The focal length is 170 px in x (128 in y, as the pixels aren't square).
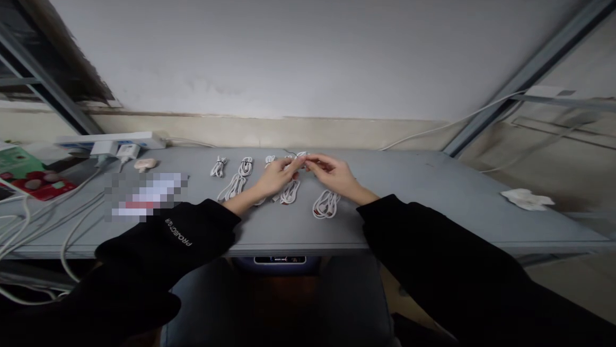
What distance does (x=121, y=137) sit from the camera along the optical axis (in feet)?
1.242

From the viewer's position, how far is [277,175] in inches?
10.99

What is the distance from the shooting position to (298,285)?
49.4 cm

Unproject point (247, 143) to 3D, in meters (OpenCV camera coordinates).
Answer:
(-0.202, -0.130, 0.526)

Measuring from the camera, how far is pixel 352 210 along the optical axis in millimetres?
337

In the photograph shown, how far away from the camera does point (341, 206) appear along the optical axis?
0.348 metres

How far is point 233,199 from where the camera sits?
250mm

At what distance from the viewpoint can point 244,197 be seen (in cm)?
25.4

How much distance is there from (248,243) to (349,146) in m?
0.488

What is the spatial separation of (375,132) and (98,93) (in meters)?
0.785

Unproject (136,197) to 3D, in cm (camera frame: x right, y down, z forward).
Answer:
(-33.3, 6.1, 28.1)

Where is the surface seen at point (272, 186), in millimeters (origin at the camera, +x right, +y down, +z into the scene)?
(-59, 27, 271)

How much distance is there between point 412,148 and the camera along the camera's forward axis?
634 mm

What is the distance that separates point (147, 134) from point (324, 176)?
0.503 m

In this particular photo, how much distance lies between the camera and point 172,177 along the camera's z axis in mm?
339

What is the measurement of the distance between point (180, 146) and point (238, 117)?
0.242 metres
